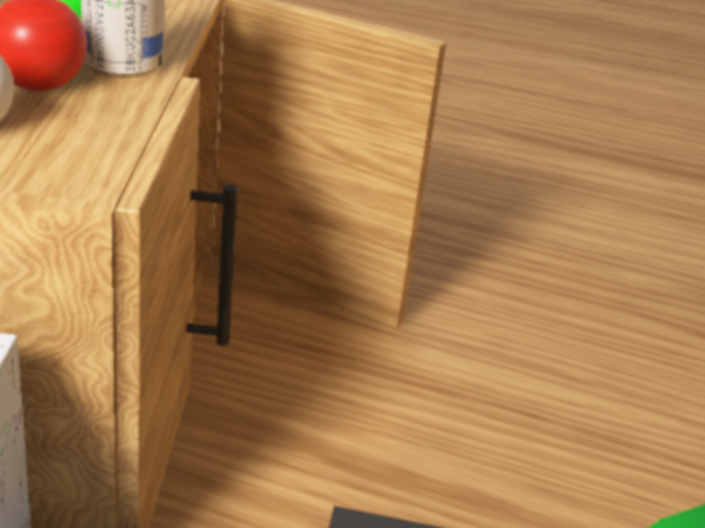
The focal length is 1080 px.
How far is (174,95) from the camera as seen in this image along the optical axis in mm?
753

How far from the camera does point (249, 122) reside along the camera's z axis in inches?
40.06

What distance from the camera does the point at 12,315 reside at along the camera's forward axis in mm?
633

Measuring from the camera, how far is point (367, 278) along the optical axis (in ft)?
3.373

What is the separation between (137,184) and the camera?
2.070 ft

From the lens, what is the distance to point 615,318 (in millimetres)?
1100
